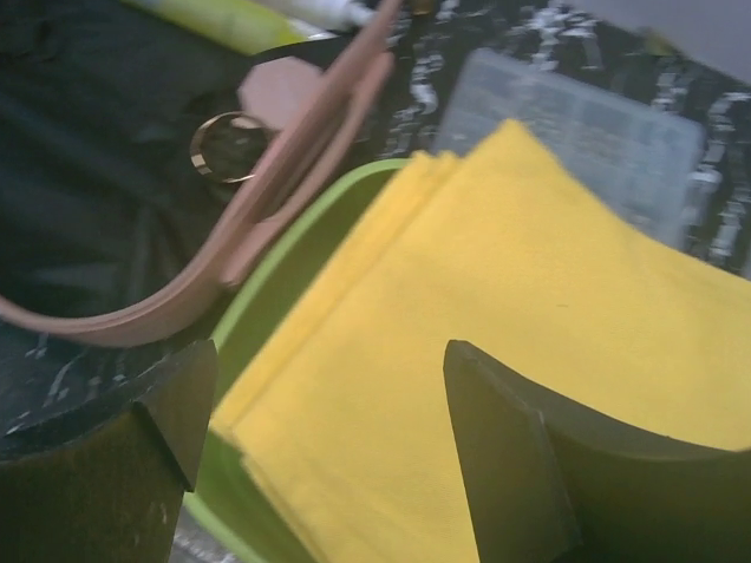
Right or left? Which way must the yellow-green tube at column 237, row 23 be moved for it to appear horizontally centred in the photo?
=> Right.
In which horizontal direction in the image should the gripper be moved to line up with the luggage at column 28, row 107?
=> Left.
